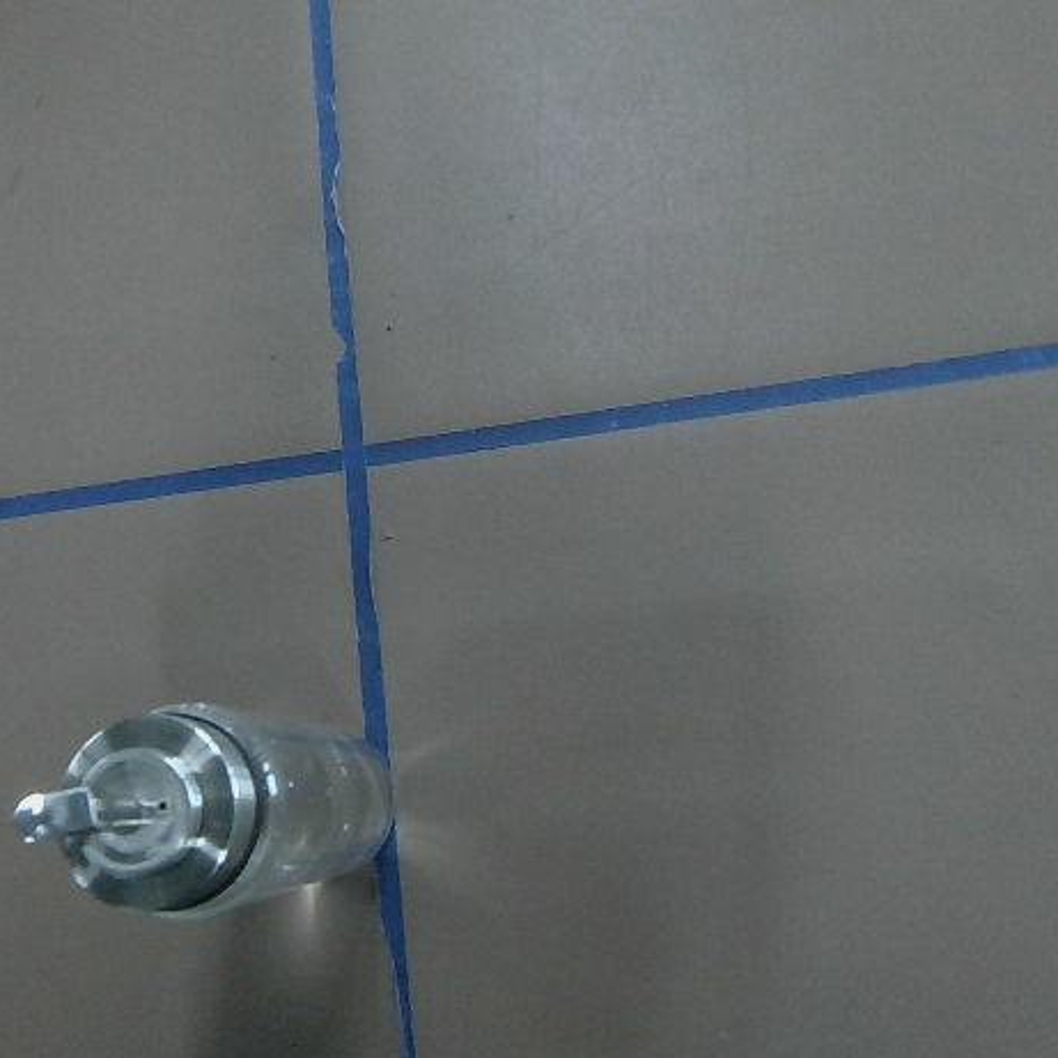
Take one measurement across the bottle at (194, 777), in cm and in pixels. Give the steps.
Real size ≈ 5.7 cm
Edges: (172, 707), (234, 904)
Apparent size = √((234 − 172)² + (904 − 707)²) = 207 px
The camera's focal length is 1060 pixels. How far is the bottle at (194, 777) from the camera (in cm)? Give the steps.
Distance from the camera = focal length × real size / apparent size = 1060 × 5.7 / 207 = 29.2 cm
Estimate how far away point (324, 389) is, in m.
0.475
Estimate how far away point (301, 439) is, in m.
0.471
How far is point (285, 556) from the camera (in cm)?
46.2
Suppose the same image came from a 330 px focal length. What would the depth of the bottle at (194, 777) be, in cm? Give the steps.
Distance from the camera = focal length × real size / apparent size = 330 × 5.7 / 207 = 9.1 cm
